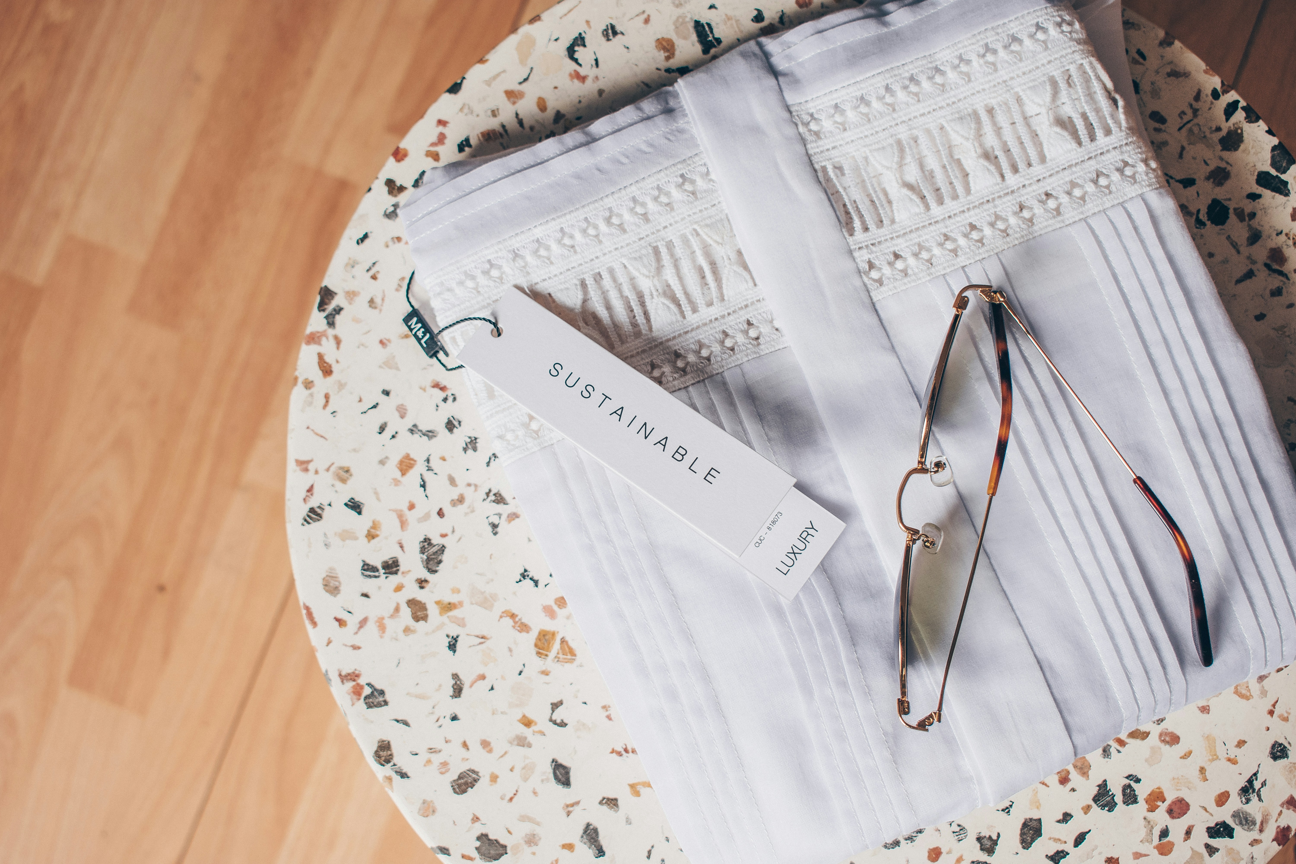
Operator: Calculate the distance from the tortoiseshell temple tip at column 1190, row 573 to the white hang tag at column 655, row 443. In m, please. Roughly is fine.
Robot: 0.16
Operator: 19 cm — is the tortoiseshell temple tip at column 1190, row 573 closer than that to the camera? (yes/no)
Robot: No
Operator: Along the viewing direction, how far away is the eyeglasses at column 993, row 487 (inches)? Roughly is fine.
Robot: 10
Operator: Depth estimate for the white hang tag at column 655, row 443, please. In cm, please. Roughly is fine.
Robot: 25
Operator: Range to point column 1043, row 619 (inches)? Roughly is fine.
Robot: 10
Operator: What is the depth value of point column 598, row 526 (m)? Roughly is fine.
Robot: 0.26
